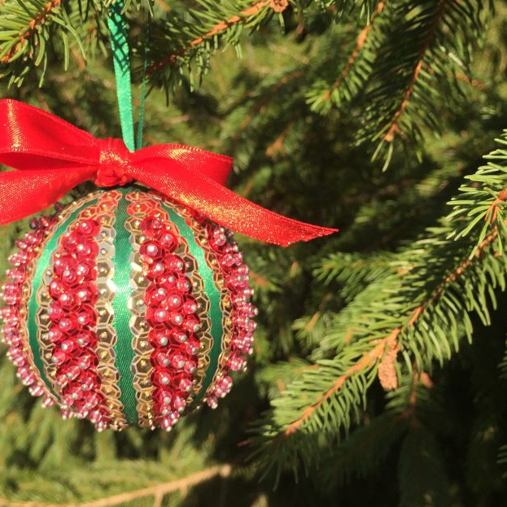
From the camera, how far is the christmas ornament ball near (128, 308)? (Unit: cm)
about 25.5 cm
dist the green ribbon loop near (123, 72) to the brown branch near (115, 498)? (Unit: cm)
about 27.0 cm
If I'm looking through this camera, how far away is the green ribbon loop near (123, 72)? (Unit: cm)
about 27.4 cm
Check the photo: how much farther is the brown branch near (115, 498) than the red satin bow near (59, 172)? (Unit: cm)
about 18.9 cm
